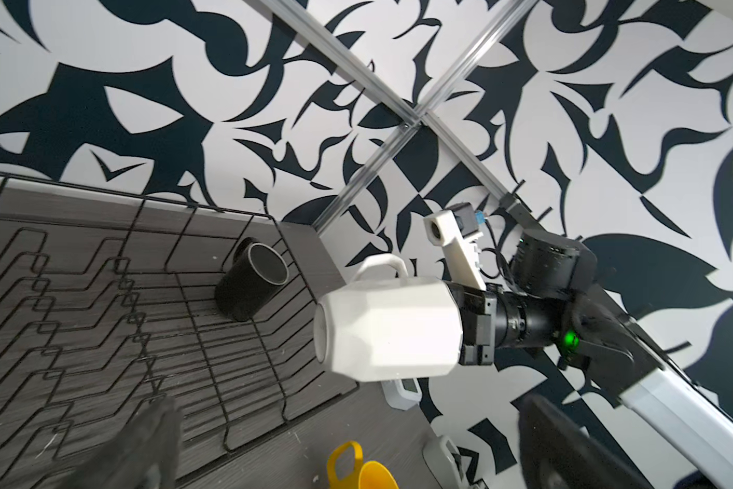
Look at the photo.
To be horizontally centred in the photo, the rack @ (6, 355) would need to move right.
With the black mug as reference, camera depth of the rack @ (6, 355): closer.
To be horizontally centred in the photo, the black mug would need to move right.
